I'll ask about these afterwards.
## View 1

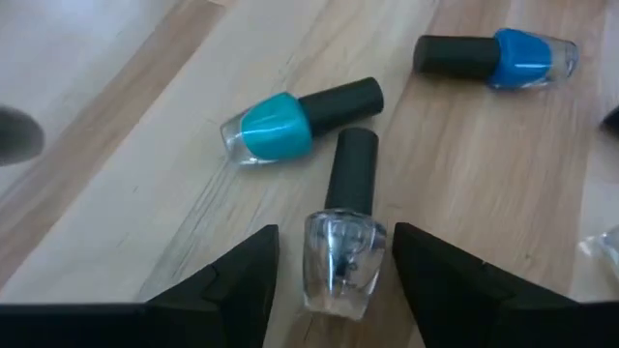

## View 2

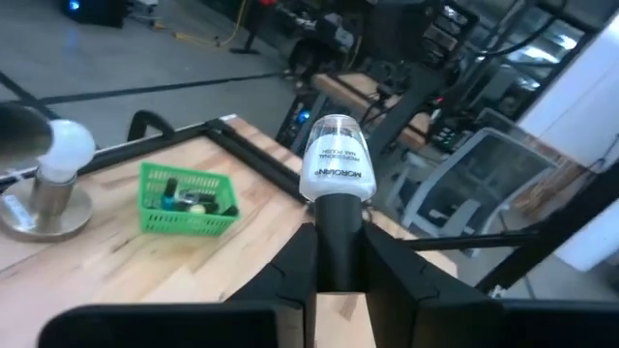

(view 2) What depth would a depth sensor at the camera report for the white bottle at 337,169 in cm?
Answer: 10.8
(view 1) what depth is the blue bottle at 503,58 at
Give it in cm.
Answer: 12.6
